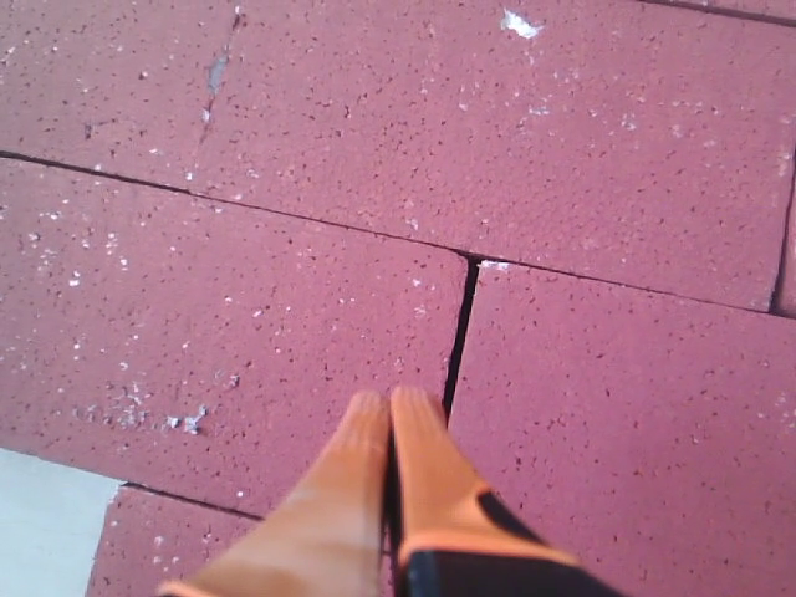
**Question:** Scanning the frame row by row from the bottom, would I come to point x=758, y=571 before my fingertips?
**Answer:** yes

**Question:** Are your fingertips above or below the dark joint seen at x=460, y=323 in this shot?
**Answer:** below

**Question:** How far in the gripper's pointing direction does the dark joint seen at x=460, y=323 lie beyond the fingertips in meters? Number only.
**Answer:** 0.122

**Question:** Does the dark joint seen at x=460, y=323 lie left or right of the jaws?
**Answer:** right

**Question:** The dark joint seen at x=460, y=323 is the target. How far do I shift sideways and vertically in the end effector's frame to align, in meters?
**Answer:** 0.028 right, then 0.034 down

